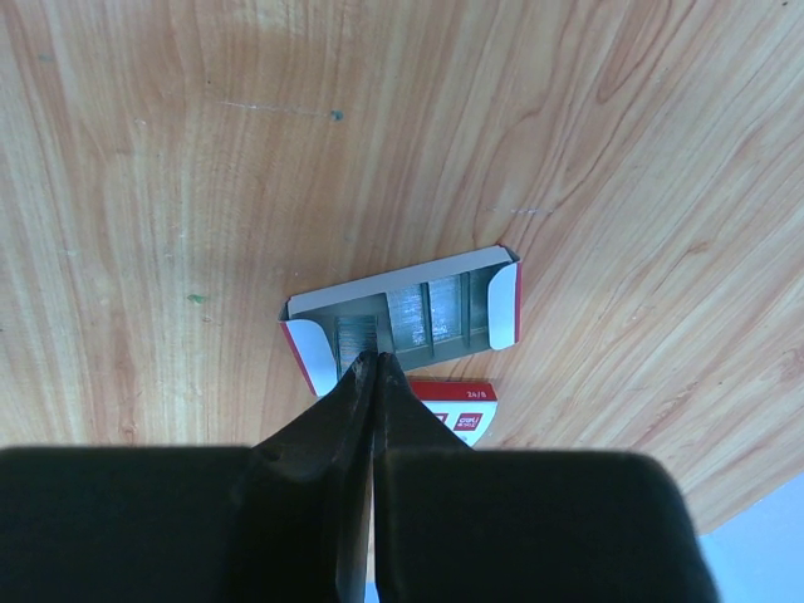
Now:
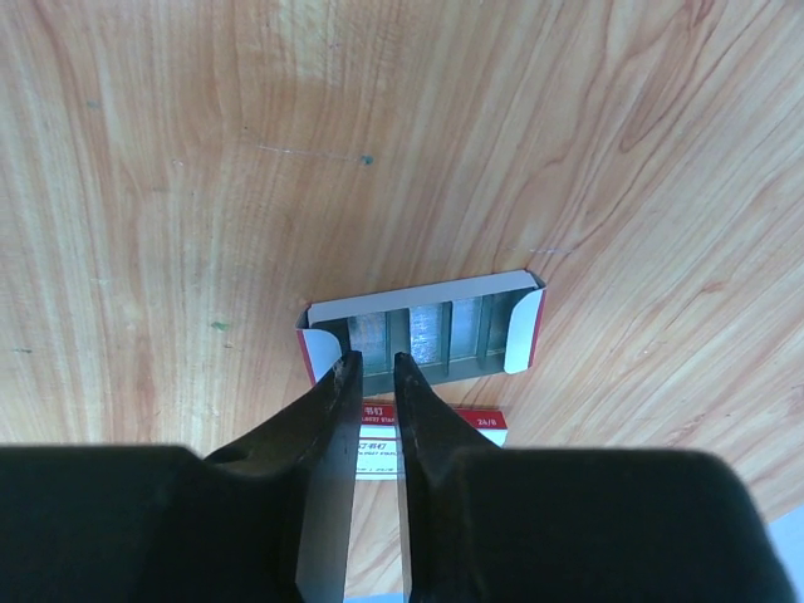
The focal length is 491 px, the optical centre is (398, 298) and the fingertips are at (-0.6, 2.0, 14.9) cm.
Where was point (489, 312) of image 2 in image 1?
[467, 291]
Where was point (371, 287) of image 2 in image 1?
[350, 253]
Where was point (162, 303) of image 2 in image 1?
[135, 275]
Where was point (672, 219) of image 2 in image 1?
[655, 174]
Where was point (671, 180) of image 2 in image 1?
[651, 132]
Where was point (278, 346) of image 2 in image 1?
[258, 318]
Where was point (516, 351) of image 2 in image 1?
[500, 327]
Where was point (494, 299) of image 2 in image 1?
[470, 277]
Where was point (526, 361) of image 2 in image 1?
[512, 336]
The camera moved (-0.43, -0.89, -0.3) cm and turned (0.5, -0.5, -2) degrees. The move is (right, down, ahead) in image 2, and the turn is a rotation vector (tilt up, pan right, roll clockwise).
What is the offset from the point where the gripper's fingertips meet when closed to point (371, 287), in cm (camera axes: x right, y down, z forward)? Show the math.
Match in image 1: (350, 253)
Lens distortion: small
With the camera's turn undone = (350, 253) rotated by (-0.5, 0.5, 2) degrees = (356, 256)
Parallax in y = 256 − 287 = -31 px
Pixels from centre = 256 − 298 = -42 px
Depth = (focal length × move down − pixels from centre × move ahead) / parallax = (491 × (-0.89) − (-42) × (-0.3)) / (-31) = (-436.99 − 12.6) / (-31) = -449.59 / (-31) = 14.5 cm
Right of the camera = (x − centre x) × depth / focal length = (371 − 398) × 14.5 / 491 = -0.8 cm
Down from the camera = (y − centre y) × depth / focal length = (287 − 298) × 14.5 / 491 = -0.3 cm
Offset = (right, down, depth) − fingertips = (-0.8, -0.3, 14.5) − (-0.6, 2.0, 14.9) = (-0.2, -2.3, -0.4) cm
Is that point where the fingertips would close? maybe
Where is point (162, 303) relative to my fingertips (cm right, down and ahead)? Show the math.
Match in image 1: (135, 275)
Lens distortion: small
With the camera's turn undone = (135, 275) rotated by (-0.5, 0.5, 2) degrees = (141, 270)
Parallax in y = 270 − 303 = -33 px
Pixels from centre = 270 − 298 = -28 px
Depth = (focal length × move down − pixels from centre × move ahead) / parallax = (491 × (-0.89) − (-28) × (-0.3)) / (-33) = (-436.99 − 8.4) / (-33) = -445.39 / (-33) = 13.5 cm
Right of the camera = (x − centre x) × depth / focal length = (162 − 398) × 13.5 / 491 = -6.5 cm
Down from the camera = (y − centre y) × depth / focal length = (303 − 298) × 13.5 / 491 = 0.1 cm
Offset = (right, down, depth) − fingertips = (-6.5, 0.1, 13.5) − (-0.6, 2.0, 14.9) = (-5.9, -1.9, -1.4) cm
Is that point where the fingertips would close? no
